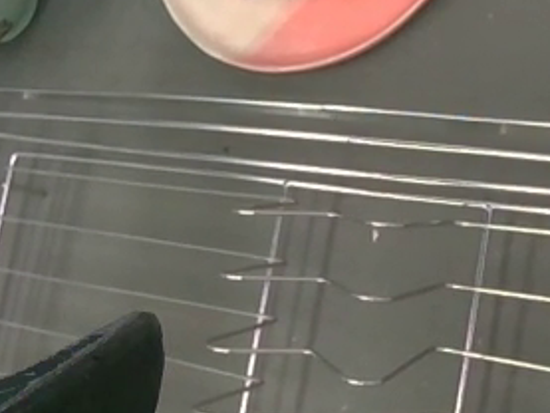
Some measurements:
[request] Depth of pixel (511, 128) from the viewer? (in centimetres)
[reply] 38
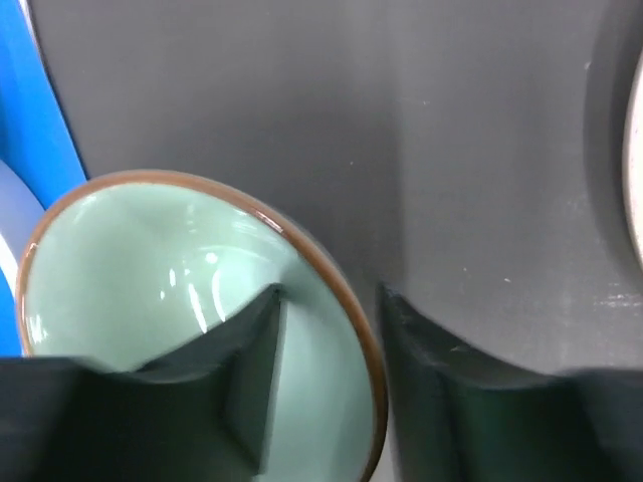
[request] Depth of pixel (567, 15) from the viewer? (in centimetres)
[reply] 11
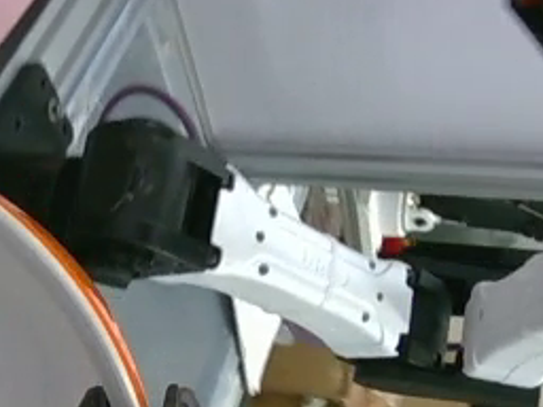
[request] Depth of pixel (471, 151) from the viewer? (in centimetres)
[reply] 80
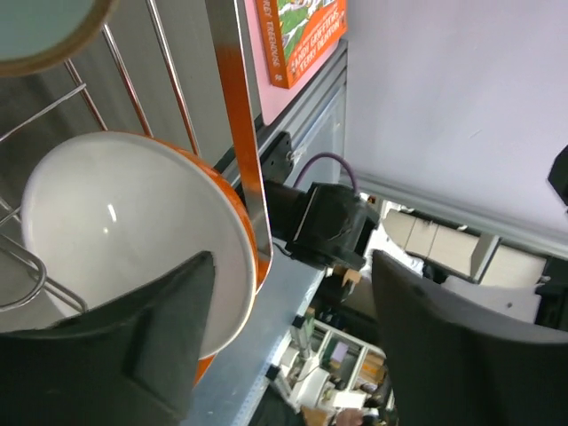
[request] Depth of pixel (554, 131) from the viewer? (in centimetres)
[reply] 50
